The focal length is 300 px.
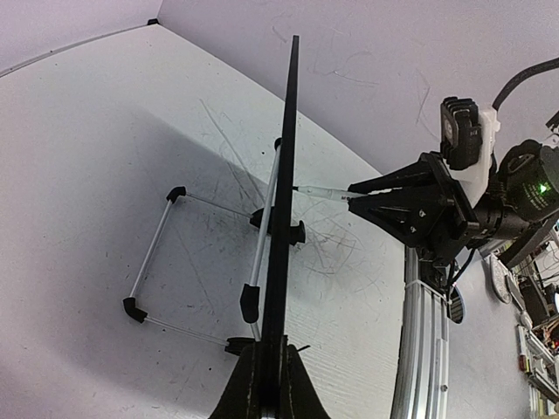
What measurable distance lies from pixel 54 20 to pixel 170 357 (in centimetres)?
54.7

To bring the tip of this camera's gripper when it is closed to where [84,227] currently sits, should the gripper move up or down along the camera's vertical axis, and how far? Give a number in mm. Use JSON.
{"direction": "up", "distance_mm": 29}

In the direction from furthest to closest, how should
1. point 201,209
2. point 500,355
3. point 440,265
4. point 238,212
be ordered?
point 500,355, point 238,212, point 201,209, point 440,265

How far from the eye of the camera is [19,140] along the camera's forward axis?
258 mm

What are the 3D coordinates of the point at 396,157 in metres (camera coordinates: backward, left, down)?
(-0.630, -0.281, -0.106)

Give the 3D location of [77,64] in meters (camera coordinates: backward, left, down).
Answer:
(-0.376, 0.318, -0.228)

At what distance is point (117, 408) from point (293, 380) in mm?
206

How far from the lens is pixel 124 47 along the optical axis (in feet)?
1.516

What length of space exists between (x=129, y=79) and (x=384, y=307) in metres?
0.525

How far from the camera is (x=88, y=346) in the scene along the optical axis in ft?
0.641

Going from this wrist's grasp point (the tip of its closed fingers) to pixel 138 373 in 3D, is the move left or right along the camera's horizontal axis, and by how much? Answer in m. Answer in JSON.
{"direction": "left", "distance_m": 0.112}

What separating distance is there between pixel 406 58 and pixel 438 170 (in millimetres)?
384

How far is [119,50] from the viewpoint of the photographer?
44.9 cm

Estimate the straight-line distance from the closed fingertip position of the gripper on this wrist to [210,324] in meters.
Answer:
0.192

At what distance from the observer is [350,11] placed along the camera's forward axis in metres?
0.484

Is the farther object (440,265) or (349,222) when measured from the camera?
(349,222)

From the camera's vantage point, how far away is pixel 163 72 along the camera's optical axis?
0.467m

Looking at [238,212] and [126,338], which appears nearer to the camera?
[126,338]

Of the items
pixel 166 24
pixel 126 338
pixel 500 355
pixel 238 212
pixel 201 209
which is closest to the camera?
pixel 126 338

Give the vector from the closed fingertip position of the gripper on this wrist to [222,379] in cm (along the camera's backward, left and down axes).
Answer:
(-14.2, 4.6, 10.7)

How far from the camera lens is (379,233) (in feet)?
1.608

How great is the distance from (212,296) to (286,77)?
0.498 metres

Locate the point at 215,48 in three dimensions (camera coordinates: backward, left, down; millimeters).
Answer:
(-608, 130, -356)

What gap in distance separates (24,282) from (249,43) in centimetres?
59.6

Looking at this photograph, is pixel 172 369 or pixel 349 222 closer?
pixel 172 369

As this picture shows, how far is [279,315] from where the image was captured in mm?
83

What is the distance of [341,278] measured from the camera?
38.2cm
